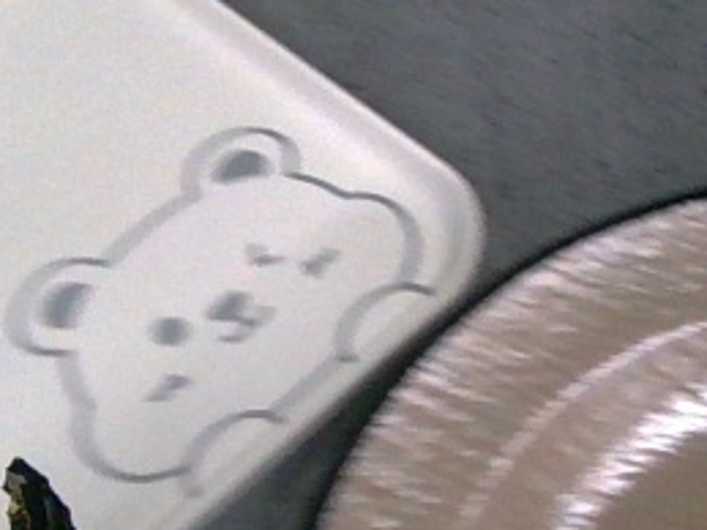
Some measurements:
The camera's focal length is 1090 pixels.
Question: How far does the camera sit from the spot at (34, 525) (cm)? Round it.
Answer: 9 cm

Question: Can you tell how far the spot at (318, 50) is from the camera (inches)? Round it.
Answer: 15 in

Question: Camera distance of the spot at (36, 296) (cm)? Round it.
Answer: 35 cm

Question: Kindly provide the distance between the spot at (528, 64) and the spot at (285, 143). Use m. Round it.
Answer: 0.08 m

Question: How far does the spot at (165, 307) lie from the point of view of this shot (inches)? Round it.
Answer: 13 in

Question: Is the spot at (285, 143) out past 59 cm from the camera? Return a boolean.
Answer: false

